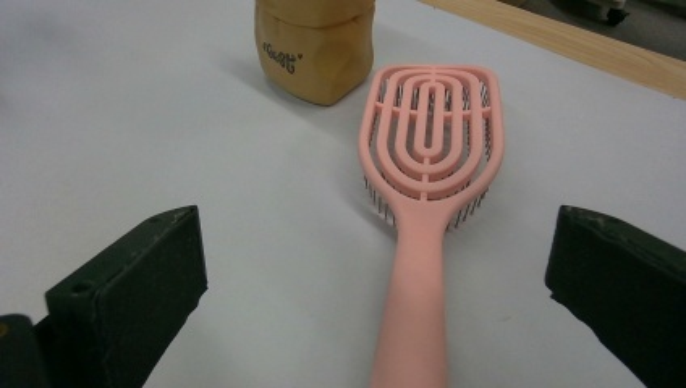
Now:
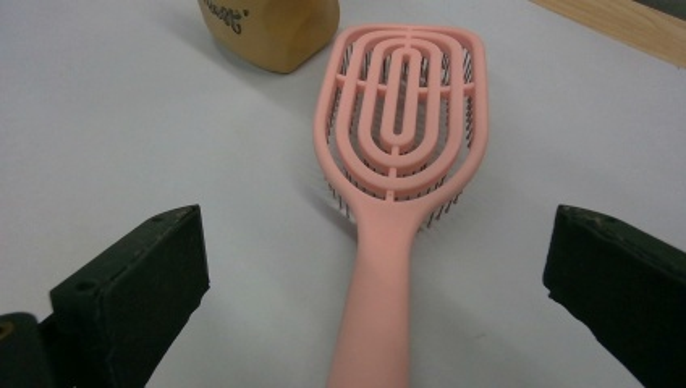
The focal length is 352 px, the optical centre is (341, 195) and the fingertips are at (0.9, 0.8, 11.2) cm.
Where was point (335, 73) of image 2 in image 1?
[375, 101]
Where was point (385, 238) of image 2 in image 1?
[420, 230]
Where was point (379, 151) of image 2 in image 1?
[413, 161]
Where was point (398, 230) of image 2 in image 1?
[431, 224]
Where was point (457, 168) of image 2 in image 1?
[478, 175]
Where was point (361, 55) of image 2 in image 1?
[395, 88]
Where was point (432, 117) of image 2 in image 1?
[456, 134]
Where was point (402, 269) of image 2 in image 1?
[436, 259]
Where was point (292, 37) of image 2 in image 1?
[335, 76]
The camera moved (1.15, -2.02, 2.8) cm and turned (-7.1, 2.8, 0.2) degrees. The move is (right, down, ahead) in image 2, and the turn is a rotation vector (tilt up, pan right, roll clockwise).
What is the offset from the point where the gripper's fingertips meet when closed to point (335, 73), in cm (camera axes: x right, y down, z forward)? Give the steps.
Same point in image 1: (375, 101)
Lens distortion: small
Corrected for the turn = (375, 101) rotated by (7.1, -2.8, -0.2) degrees = (358, 53)
Parallax in x = 358 − 335 = 23 px
Pixels from centre = 358 − 341 = 17 px
Depth = (focal length × move right − pixels from centre × move ahead) / parallax = (352 × 1.15 − 17 × 2.8) / 23 = (404.8 − 47.6) / 23 = 357.2 / 23 = 15.5 cm
Right of the camera = (x − centre x) × depth / focal length = (335 − 341) × 15.5 / 352 = -0.3 cm
Down from the camera = (y − centre y) × depth / focal length = (73 − 195) × 15.5 / 352 = -5.4 cm
From the fingertips = (right, down, depth) − fingertips = (-0.3, -5.4, 15.5) − (0.9, 0.8, 11.2) = (-1.2, -6.2, 4.3) cm
Between the fingers? no
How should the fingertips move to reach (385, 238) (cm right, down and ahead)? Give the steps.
Same point in image 1: (420, 230)
Lens distortion: small
Corrected for the turn = (420, 230) rotated by (7.1, -2.8, -0.2) degrees = (402, 186)
Parallax in y = 186 − 238 = -52 px
Pixels from centre = 186 − 195 = -9 px
Depth = (focal length × move down − pixels from centre × move ahead) / parallax = (352 × (-2.02) − (-9) × 2.8) / (-52) = (-711.04 − (-25.2)) / (-52) = -685.84 / (-52) = 13.2 cm
Right of the camera = (x − centre x) × depth / focal length = (385 − 341) × 13.2 / 352 = 1.6 cm
Down from the camera = (y − centre y) × depth / focal length = (238 − 195) × 13.2 / 352 = 1.6 cm
From the fingertips = (right, down, depth) − fingertips = (1.6, 1.6, 13.2) − (0.9, 0.8, 11.2) = (0.7, 0.8, 2.0) cm
Between the fingers? no
